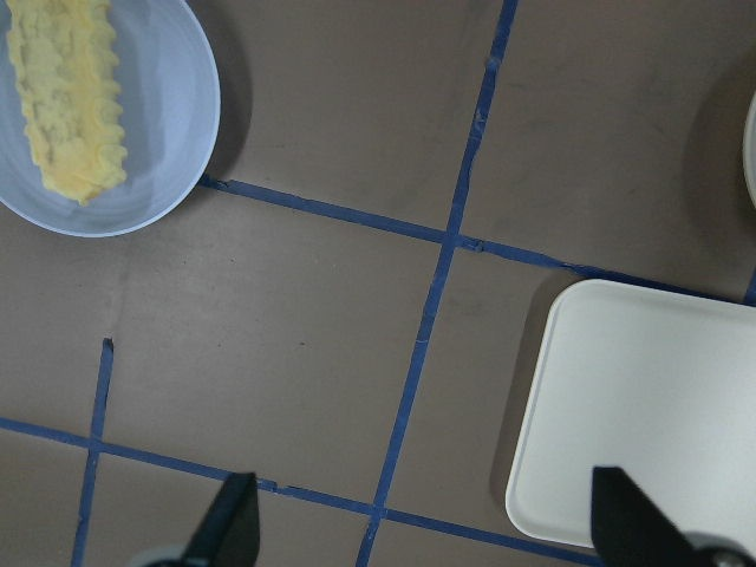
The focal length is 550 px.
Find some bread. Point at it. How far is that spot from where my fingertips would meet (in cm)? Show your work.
Where the fingertips would meet: pixel (420, 481), depth ≈ 16.0 cm
Bread: pixel (64, 96), depth ≈ 36.3 cm
Forward = object depth − fingertip depth = 36.3 − 16.0 = 20.3 cm
Right of the fingertips ≈ -22.1 cm
Down from the fingertips ≈ -18.2 cm
Distance = √(forward² + right² + down²) = √(20.3² + (-22.1)² + (-18.2)²) = 35.1 cm
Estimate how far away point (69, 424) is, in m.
0.459
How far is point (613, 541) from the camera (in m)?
0.131
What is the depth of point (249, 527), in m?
0.137
